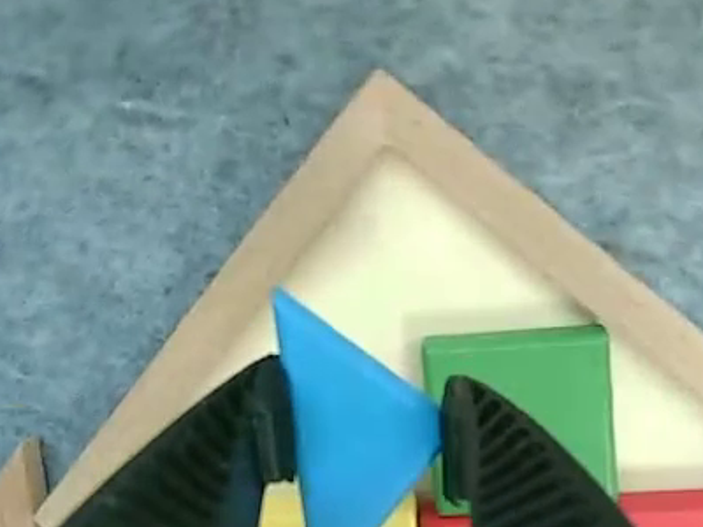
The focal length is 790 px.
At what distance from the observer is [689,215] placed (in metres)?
0.147

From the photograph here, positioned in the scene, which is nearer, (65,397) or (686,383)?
(686,383)

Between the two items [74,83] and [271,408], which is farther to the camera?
[74,83]

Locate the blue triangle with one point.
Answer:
[334, 383]

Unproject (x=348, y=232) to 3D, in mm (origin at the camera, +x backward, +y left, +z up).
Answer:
(-153, 0, 6)

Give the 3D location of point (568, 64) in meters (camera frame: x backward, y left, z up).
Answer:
(-0.145, -0.040, 0.037)

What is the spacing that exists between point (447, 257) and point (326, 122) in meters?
0.035

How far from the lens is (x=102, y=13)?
0.156 meters

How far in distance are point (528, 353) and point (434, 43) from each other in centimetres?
6.1

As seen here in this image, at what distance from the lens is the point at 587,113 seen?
0.479ft

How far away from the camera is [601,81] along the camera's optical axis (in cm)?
14.4

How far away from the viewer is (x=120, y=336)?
17.0cm

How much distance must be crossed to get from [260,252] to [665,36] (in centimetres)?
8.6

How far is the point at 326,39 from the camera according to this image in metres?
0.150

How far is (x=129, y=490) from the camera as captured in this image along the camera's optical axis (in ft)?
0.317

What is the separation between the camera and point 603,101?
145mm

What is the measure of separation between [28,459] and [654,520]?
129mm

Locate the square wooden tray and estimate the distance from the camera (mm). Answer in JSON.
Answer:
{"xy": [327, 181], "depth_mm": 154}

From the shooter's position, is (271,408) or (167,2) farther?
(167,2)
